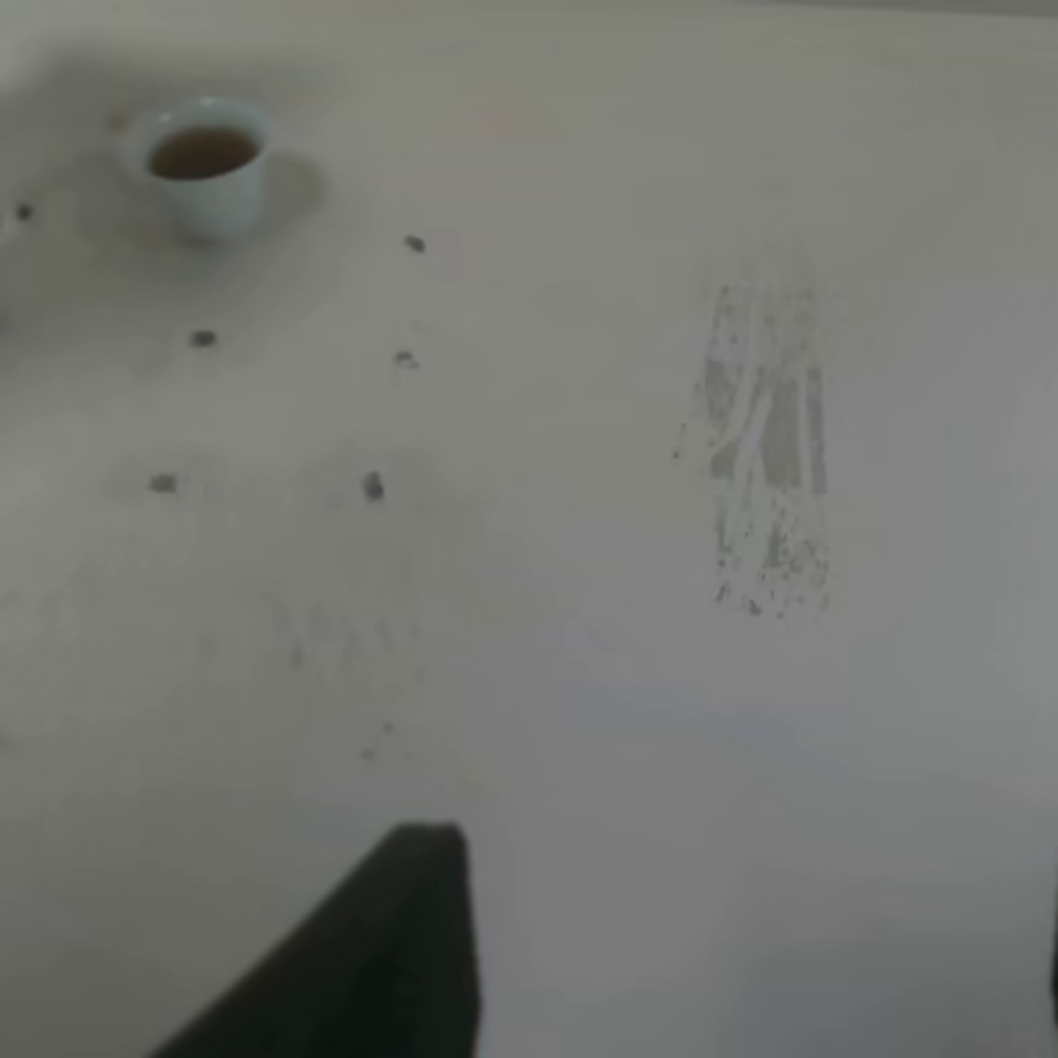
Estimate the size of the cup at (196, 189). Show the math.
Real size ≈ 5.7 cm
Opposite edges: (196, 98), (196, 239)
Apparent size = 239 - 98 = 141 px
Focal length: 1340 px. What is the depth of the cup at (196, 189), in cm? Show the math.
Depth = focal length · real size / apparent size = 1340 · 5.7 / 141 = 54.2 cm
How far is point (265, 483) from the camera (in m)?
0.468
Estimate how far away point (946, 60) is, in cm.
68.5
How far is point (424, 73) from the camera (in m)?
0.642
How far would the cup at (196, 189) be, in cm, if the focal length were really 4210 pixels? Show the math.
Depth = focal length · real size / apparent size = 4210 · 5.7 / 141 = 170.2 cm
